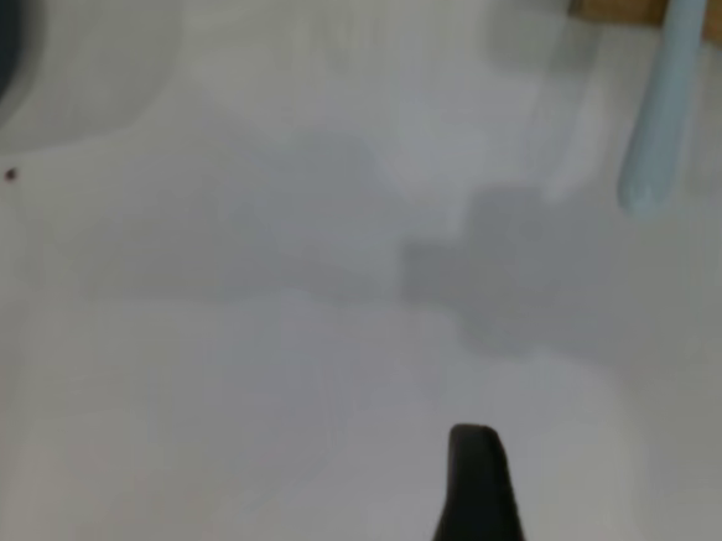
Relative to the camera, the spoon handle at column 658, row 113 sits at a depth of 214 mm.
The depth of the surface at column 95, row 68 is 275 mm.
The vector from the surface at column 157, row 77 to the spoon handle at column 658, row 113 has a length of 169 mm.
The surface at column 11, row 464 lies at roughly 312 mm from the camera.
